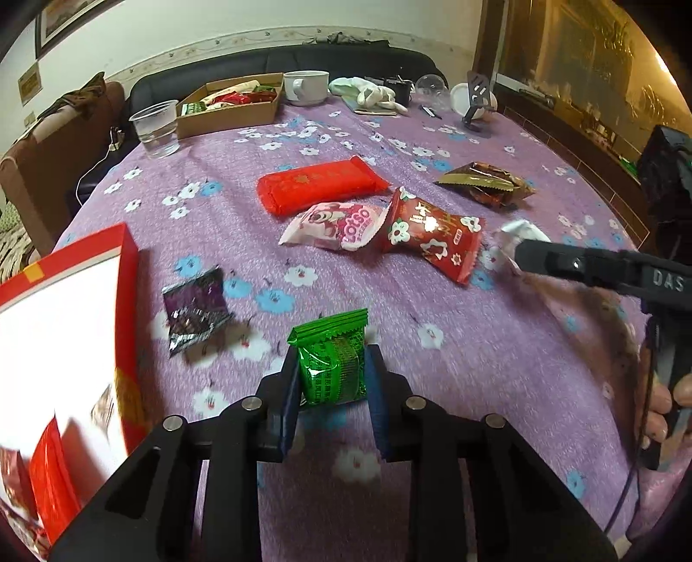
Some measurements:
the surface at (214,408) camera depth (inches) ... 4.5
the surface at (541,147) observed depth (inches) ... 15.4
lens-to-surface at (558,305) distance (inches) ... 6.3
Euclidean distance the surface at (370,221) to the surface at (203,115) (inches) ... 13.1
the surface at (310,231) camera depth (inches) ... 7.0
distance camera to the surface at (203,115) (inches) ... 12.1
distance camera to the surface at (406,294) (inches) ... 6.5
